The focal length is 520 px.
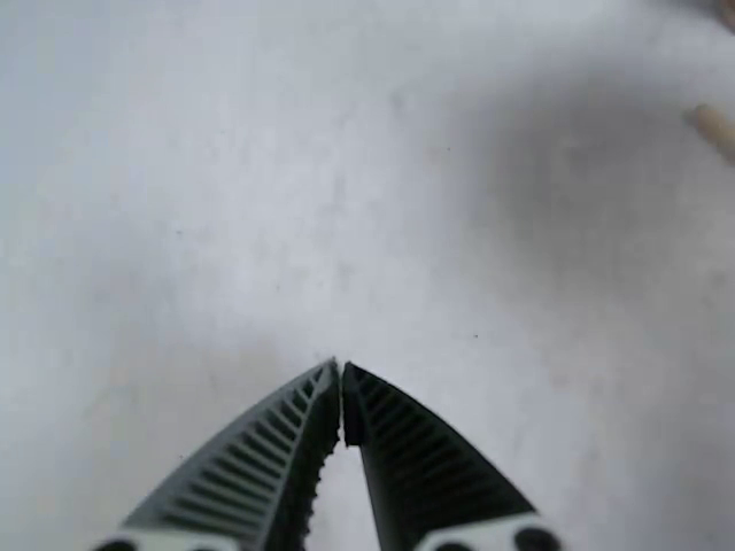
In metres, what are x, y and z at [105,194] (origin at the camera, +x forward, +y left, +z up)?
(0.208, 0.105, 0.032)

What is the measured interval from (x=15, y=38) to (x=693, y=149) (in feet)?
0.953

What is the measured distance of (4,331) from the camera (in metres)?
0.198

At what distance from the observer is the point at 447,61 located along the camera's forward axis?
0.658 feet

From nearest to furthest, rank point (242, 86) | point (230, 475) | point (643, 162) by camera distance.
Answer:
point (230, 475), point (643, 162), point (242, 86)

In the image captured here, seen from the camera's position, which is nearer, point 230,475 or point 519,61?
point 230,475

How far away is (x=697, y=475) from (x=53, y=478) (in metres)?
0.205

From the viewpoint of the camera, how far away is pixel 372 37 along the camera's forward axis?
0.209m

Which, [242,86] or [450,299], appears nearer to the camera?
[450,299]

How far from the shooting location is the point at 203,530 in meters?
0.076

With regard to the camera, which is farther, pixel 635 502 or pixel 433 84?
pixel 433 84

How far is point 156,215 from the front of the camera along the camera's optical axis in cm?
20.1

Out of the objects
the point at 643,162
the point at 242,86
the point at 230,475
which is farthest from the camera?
the point at 242,86

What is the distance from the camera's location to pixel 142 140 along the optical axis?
0.213 metres

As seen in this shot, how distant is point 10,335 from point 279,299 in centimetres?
10.6

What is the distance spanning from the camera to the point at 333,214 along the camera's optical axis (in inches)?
7.47

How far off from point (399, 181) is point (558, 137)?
0.058m

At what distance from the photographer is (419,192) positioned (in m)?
0.187

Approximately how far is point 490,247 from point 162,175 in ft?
0.428

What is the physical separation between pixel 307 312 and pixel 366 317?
2.1 centimetres

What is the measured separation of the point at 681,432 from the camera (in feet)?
0.500

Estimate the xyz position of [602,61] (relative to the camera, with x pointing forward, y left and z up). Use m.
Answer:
(0.190, -0.085, 0.078)

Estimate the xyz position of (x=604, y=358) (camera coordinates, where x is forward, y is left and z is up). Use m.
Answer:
(0.161, -0.073, -0.026)
